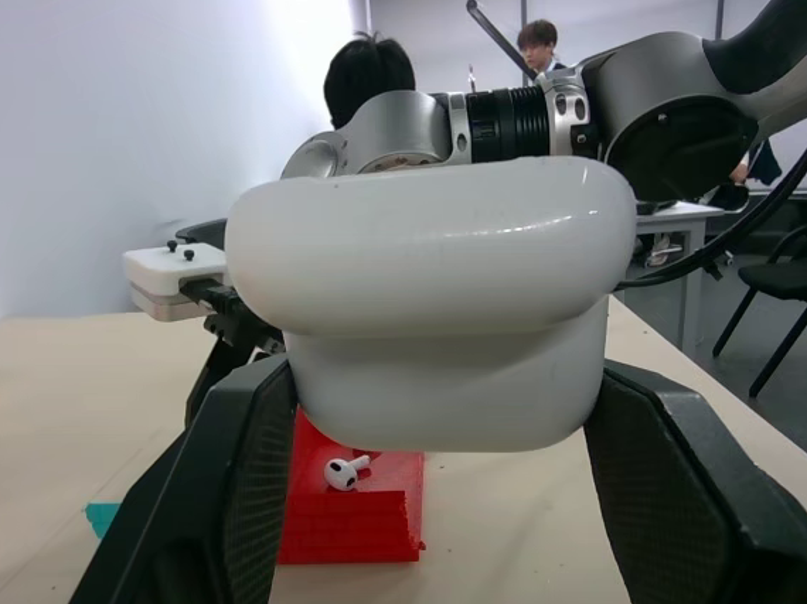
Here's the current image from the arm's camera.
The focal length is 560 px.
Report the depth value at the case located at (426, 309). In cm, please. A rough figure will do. 7 centimeters
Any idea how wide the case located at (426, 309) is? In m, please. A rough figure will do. 0.05 meters
